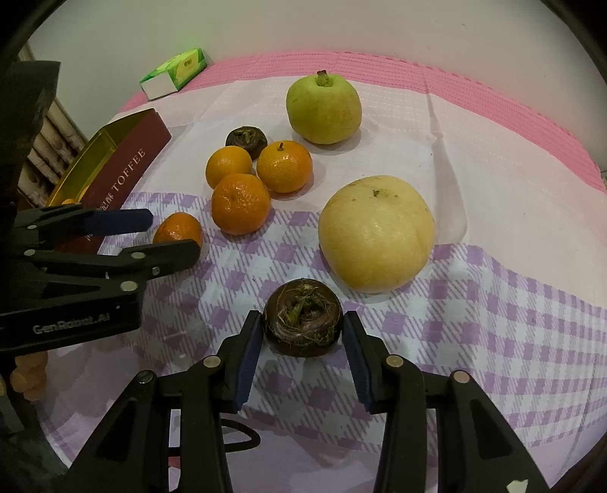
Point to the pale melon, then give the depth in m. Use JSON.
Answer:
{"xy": [376, 233], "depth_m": 0.101}

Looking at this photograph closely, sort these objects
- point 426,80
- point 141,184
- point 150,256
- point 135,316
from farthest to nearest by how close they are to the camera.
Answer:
1. point 426,80
2. point 141,184
3. point 150,256
4. point 135,316

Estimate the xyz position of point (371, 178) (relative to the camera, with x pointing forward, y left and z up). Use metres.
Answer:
(0.118, -0.037, 0.043)

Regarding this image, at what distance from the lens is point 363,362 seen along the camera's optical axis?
78 millimetres

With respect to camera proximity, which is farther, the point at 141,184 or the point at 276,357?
the point at 141,184

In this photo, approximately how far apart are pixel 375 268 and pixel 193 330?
0.116 metres

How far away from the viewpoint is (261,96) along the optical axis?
25.2cm

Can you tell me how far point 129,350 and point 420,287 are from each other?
21.1 centimetres

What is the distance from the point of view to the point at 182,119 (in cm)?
26.1

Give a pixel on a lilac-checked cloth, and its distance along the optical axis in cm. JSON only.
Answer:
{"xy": [474, 341], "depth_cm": 9.8}

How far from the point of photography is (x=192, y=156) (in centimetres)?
21.2

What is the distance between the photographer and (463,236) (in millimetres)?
127

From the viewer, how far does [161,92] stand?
330mm

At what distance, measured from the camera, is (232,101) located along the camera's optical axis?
0.256 meters

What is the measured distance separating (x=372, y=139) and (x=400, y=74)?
20.9 centimetres

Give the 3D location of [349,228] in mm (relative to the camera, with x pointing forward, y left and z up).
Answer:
(107, -22, 14)

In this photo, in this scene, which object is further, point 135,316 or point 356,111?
point 356,111

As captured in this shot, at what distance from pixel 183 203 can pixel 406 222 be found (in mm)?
174

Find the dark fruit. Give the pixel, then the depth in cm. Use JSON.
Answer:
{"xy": [302, 317], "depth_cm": 11.0}

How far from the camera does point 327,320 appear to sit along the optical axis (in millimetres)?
110
